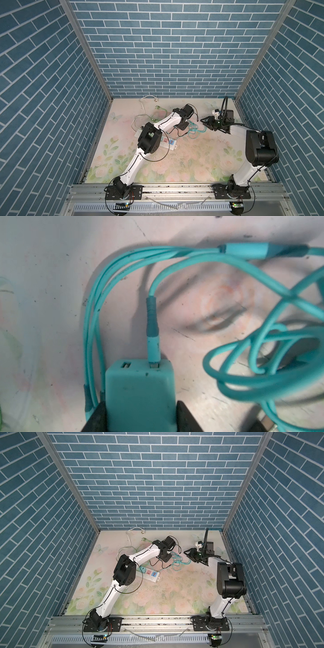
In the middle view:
Could you tell me the side and height adjustment to line the gripper up with the plug at column 139, row 390? right by 0.0 cm and up by 2.2 cm
